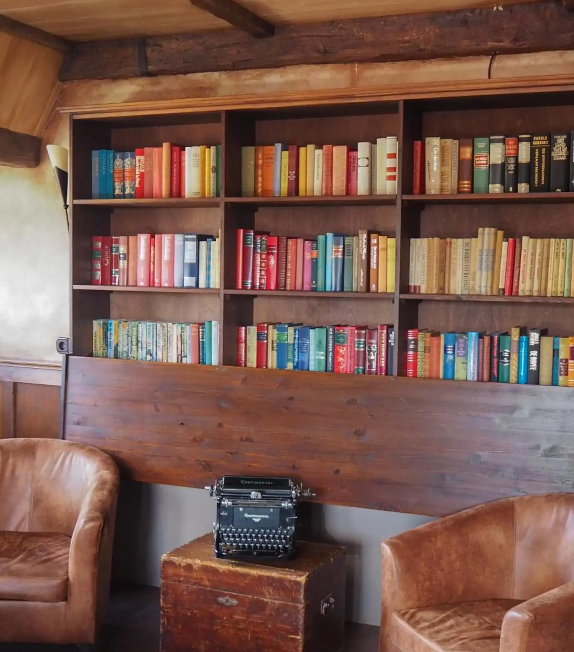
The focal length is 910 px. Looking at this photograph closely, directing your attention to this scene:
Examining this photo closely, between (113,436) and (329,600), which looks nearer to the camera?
(329,600)

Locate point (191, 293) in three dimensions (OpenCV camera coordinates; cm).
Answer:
(-41, -14, 392)

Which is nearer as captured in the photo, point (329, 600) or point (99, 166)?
point (329, 600)

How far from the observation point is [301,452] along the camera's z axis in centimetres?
370

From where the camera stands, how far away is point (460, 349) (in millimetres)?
3532

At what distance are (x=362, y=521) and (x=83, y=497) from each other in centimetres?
119

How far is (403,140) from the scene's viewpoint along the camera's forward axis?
3536mm

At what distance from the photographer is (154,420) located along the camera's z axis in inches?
155

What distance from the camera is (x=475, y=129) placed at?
146 inches

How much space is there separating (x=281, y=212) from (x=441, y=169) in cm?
77

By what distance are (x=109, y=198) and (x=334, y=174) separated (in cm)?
107

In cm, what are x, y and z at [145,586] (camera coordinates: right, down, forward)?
(-68, 124, 427)

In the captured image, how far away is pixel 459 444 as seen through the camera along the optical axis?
3.46 meters

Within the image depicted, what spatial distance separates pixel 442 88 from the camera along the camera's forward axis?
11.3ft

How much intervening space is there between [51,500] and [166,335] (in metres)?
0.87

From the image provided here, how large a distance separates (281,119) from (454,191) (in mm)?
869

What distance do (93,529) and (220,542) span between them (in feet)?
1.56

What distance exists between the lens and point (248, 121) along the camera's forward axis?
155 inches

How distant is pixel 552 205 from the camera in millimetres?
3586

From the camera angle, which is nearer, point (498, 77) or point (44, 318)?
point (498, 77)

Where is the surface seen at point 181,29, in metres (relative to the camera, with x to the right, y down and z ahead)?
(-0.46, -1.28, 3.99)
